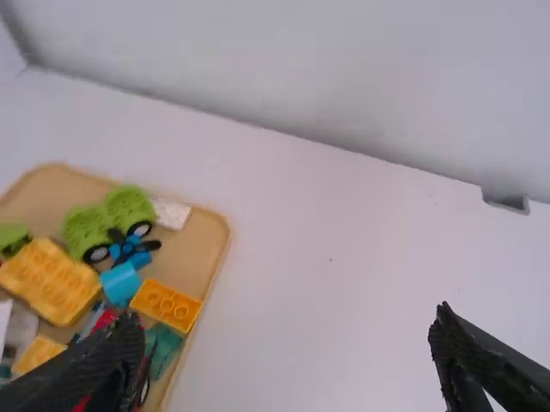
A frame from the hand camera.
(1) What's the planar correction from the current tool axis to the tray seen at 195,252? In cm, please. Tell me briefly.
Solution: You'd move 9.9 cm to the left and 14.0 cm down.
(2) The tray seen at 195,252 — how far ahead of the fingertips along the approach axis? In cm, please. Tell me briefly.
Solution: About 25.1 cm along the axis.
